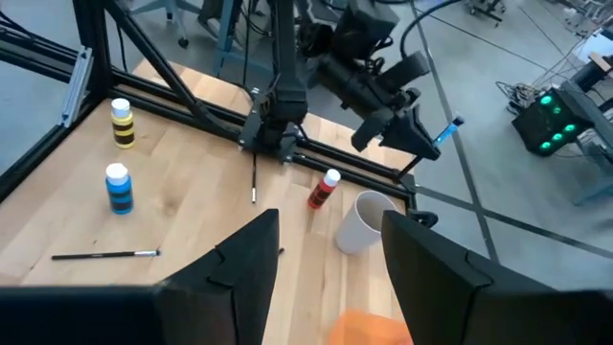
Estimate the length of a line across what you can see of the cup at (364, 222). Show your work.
Actual size ≈ 13.7 cm
Endpoints: (346, 253), (382, 194)
Apparent size = √((382 - 346)² + (253 - 194)²) = 69 px
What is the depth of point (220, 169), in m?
0.64
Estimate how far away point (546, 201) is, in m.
2.60
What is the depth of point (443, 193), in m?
2.21
